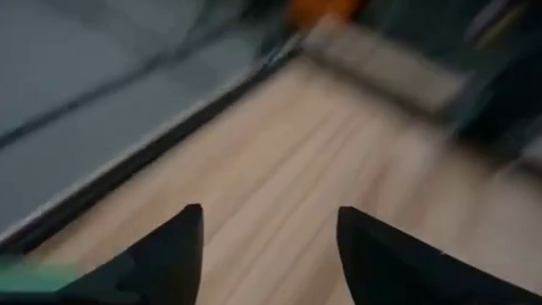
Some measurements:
**Question:** What is the distance between the camera and the spot at <440, 174>?
**Answer:** 22.7 in.

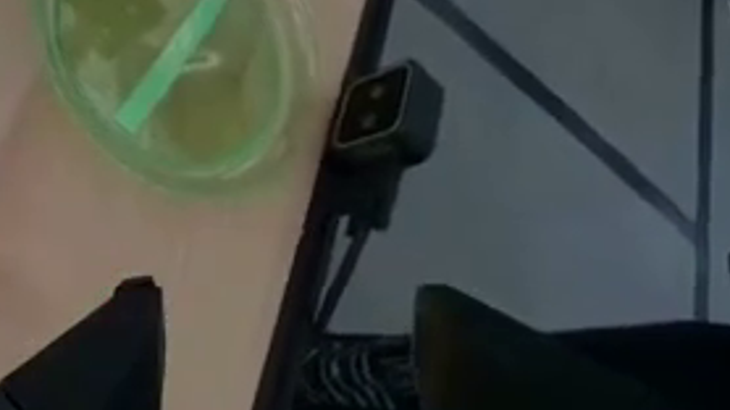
**Question:** What is the distance between the camera and the spot at <694, 51>?
**Answer:** 127.9 in.

